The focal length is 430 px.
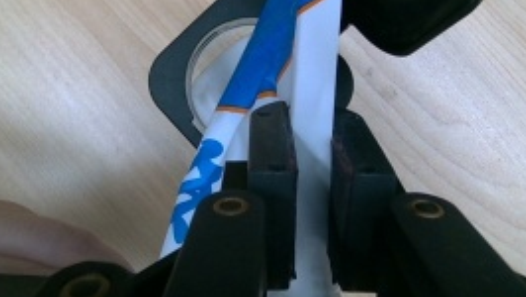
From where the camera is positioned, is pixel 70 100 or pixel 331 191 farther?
pixel 70 100

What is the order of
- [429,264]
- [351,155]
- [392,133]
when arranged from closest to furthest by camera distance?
[429,264] → [351,155] → [392,133]

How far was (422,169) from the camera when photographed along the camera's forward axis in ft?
0.88

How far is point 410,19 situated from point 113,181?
0.20 m

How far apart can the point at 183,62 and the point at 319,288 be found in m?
0.12

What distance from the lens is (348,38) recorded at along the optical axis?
265 millimetres

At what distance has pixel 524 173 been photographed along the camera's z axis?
0.27m

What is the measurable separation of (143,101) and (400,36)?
170mm

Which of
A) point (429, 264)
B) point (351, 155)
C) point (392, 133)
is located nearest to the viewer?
point (429, 264)

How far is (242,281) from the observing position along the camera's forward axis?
5.8cm

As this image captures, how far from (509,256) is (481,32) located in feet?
0.46

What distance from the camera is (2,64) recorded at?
0.27 meters

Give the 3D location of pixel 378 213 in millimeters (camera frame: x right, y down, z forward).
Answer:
(21, 12, 79)

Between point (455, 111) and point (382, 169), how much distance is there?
0.696 ft

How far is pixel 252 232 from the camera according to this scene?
0.07 meters

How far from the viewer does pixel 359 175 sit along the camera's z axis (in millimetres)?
77

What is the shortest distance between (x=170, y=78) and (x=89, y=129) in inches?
4.33

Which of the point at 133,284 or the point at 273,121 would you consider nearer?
the point at 133,284

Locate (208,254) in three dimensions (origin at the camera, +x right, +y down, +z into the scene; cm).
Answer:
(-0.8, 1.5, 6.3)

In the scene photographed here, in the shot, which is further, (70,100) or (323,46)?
(70,100)

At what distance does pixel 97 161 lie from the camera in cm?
27.1

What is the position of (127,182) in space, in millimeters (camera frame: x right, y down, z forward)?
(-84, 21, 271)

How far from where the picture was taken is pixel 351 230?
81 millimetres
